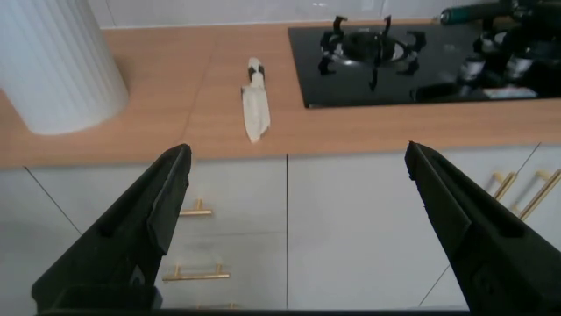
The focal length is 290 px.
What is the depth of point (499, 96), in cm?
50.9
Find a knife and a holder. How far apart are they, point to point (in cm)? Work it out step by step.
Knife: at (255, 99), depth ~ 48.3 cm
Holder: at (53, 64), depth ~ 37.7 cm
Difference in the image plane ~ 26.0 cm
Depth difference = 48.3 - 37.7 = 10.6 cm
Straight-line distance = sqrt(difference in the image plane**2 + depth difference**2) = sqrt(26.0**2 + 10.6**2) = 28.1 cm
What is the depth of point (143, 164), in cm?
42.7
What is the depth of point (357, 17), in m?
0.85
